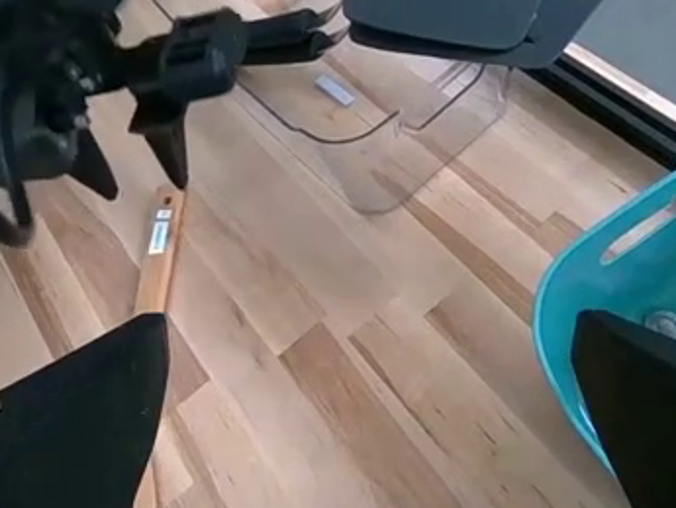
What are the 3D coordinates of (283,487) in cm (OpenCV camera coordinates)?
(-3.4, 14.1, 39.1)

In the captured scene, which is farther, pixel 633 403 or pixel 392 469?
pixel 392 469

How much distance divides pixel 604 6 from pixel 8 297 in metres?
1.541

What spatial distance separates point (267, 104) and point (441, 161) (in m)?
0.161

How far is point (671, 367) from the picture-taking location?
8.5 centimetres

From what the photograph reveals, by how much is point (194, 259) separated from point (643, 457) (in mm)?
418

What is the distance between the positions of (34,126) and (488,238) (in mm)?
288

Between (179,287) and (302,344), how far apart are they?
0.110 m

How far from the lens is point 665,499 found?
8.7 centimetres

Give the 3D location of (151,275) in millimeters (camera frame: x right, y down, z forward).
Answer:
(-141, 16, 478)

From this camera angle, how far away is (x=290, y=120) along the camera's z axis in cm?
51.7

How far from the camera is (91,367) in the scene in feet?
0.267

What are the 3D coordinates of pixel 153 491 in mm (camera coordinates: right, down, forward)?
(-118, 151, 407)

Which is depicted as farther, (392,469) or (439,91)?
(439,91)

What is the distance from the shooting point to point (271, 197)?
489 mm

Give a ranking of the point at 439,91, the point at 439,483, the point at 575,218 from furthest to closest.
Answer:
the point at 439,91 → the point at 575,218 → the point at 439,483

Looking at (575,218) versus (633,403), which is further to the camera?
(575,218)

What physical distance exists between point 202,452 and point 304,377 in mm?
81

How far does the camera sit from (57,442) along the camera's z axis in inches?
2.74

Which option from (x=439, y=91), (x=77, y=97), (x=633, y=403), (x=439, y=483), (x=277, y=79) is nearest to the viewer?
(x=633, y=403)

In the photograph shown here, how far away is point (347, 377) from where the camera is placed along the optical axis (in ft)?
1.353

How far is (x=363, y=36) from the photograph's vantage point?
39.6 cm

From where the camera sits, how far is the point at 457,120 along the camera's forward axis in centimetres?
47.8
